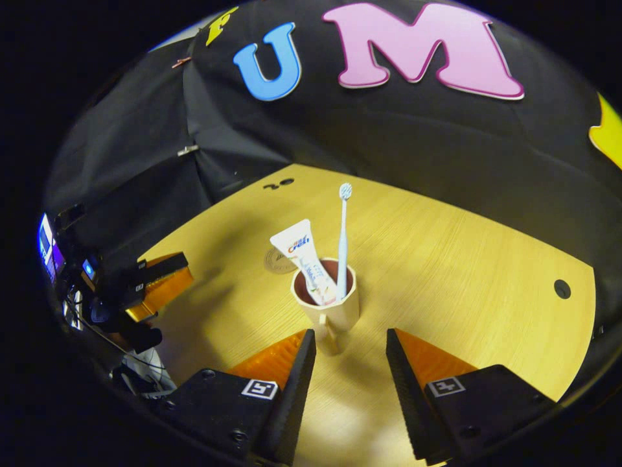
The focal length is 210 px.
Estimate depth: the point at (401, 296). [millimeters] 284
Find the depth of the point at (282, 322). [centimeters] 30.0
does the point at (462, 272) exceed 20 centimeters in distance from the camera Yes.
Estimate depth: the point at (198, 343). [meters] 0.290
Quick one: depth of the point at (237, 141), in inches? 33.0
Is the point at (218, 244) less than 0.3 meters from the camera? No.
